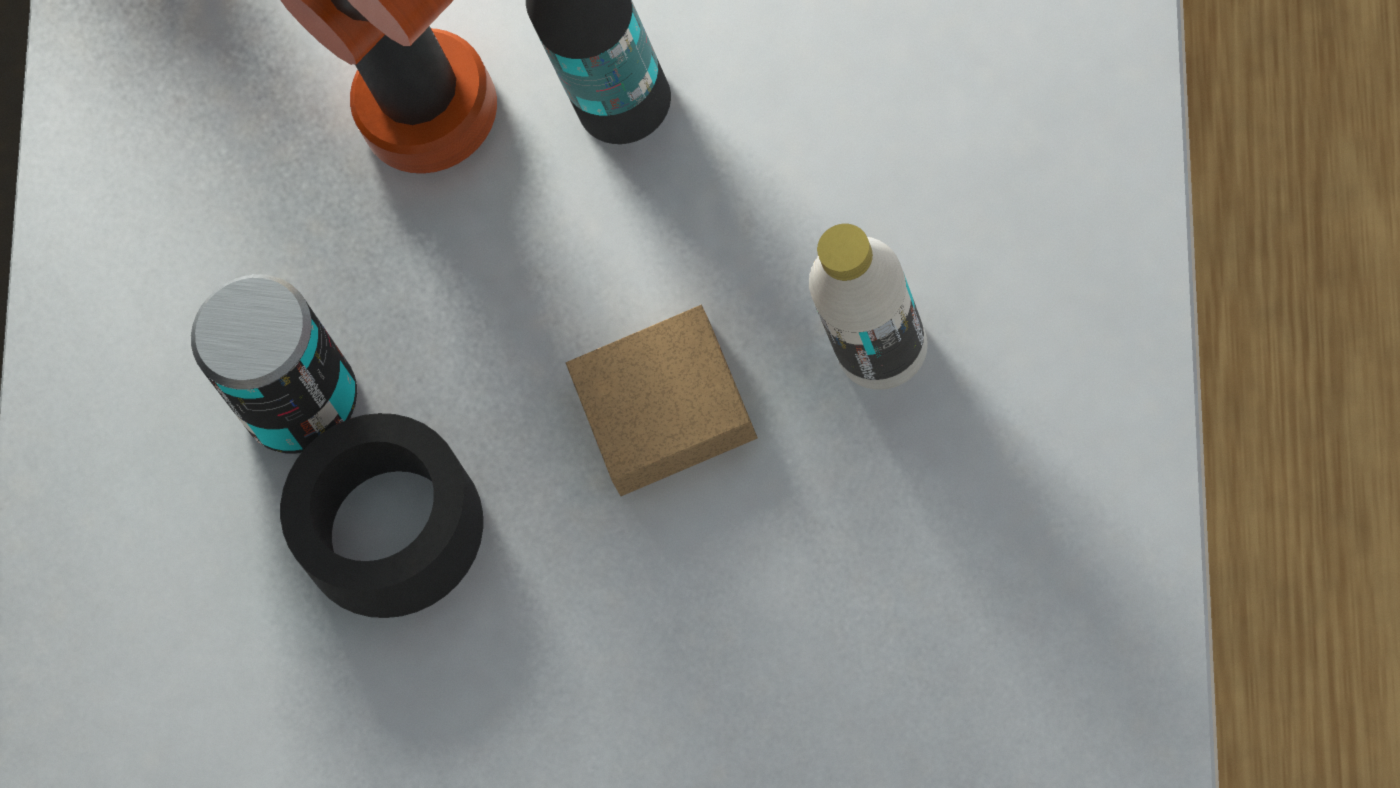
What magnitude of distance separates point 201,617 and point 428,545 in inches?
6.36

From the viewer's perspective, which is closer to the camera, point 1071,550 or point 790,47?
point 1071,550

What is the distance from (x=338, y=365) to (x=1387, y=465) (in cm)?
111.6

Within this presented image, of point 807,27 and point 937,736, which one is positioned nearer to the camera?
point 937,736

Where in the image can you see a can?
(273,362)

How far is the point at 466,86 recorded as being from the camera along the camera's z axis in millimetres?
2600

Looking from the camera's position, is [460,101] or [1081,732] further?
[460,101]

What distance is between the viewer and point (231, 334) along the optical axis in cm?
247.8

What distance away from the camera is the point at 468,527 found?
2.489m

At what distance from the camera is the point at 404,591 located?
247.6 cm

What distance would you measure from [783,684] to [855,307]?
22.5cm

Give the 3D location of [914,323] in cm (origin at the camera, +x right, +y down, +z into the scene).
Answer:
(12.6, -4.1, 246.4)

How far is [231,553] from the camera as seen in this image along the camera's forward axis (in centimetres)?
254.5

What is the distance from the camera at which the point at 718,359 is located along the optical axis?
2.504 m

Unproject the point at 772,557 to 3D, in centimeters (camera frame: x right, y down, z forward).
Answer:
(4.3, 9.6, 247.5)

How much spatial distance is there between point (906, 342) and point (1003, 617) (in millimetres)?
172

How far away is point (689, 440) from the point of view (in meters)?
2.487

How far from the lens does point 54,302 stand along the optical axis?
263.8 cm
